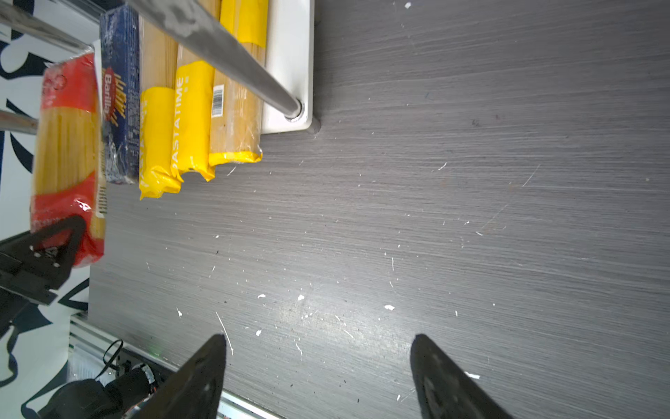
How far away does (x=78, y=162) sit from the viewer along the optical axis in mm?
313

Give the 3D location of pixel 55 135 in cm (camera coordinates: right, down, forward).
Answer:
(-35.6, -9.3, 30.9)

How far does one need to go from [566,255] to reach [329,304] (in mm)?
297

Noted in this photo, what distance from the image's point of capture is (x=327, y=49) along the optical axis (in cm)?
36.9

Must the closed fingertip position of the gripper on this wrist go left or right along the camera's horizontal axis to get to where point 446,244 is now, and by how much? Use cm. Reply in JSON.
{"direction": "right", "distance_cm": 15.9}

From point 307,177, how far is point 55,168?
0.34m

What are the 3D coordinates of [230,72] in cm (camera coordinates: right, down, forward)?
(-8.1, -11.1, 20.0)

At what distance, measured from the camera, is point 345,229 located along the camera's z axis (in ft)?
1.17

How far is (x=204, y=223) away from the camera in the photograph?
0.46 metres

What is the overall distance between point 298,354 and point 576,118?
1.533 feet

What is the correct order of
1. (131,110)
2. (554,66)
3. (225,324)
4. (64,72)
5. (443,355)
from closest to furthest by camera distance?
(443,355), (554,66), (64,72), (131,110), (225,324)

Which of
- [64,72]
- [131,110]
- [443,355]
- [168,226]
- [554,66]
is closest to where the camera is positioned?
[443,355]

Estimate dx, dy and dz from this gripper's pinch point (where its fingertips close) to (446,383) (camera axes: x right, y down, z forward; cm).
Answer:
(3.6, -0.2, -2.5)

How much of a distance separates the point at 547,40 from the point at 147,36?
55.0 cm

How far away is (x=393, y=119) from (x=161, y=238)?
20.27 inches

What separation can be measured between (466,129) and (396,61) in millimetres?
131

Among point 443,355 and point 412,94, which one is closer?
point 443,355

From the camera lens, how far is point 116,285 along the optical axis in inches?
22.30

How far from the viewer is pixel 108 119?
15.00 inches

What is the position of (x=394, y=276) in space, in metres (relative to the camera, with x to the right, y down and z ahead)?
(0.098, 0.086, 0.330)

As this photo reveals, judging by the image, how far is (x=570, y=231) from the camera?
0.26 meters

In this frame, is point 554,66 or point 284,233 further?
point 284,233

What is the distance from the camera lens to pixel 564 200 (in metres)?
0.26

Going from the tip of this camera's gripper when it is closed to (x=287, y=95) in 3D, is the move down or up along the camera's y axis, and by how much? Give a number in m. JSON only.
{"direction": "up", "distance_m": 0.179}

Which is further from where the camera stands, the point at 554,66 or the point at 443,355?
the point at 554,66

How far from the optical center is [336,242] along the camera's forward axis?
36.2 cm

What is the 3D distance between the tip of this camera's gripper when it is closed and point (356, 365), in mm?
304
